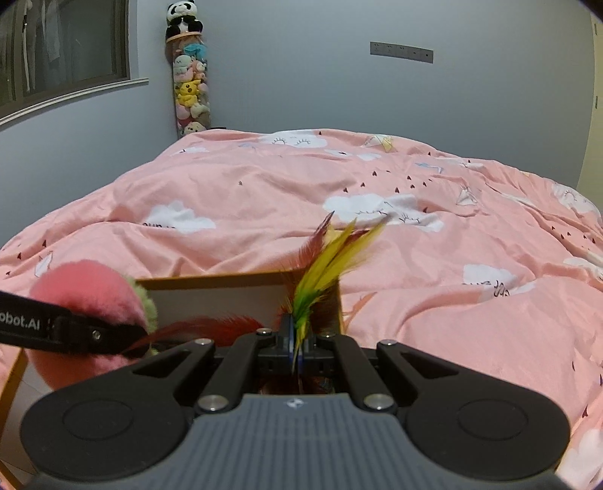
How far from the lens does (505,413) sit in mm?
42

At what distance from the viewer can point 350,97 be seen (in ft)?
5.475

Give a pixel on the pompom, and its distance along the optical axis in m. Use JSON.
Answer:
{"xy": [87, 297], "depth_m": 0.111}

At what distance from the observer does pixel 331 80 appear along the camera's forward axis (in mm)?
1634

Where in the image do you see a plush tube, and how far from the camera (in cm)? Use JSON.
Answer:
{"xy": [190, 83], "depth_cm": 166.0}

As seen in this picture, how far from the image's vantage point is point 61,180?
106.2 centimetres

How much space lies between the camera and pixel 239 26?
1.506m

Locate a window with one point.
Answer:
[63,49]

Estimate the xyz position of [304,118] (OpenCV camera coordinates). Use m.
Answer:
(0.056, -0.947, 1.821)

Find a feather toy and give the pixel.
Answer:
[323, 264]

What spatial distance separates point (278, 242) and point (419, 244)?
22.2 centimetres

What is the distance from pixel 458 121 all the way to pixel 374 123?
0.601 meters

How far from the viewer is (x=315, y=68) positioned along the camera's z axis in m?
1.606

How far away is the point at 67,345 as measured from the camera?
0.280ft

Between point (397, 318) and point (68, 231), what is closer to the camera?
point (397, 318)

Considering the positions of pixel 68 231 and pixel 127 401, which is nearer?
pixel 127 401

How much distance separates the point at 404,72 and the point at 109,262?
1.918 meters

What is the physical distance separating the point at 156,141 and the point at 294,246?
1.878 m

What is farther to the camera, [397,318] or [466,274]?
[466,274]

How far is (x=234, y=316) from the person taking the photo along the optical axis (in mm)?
211

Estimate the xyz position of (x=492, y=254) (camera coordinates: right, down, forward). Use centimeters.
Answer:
(35.7, 0.0, 42.4)

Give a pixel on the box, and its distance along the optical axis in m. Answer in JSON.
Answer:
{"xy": [218, 281], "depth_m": 0.199}
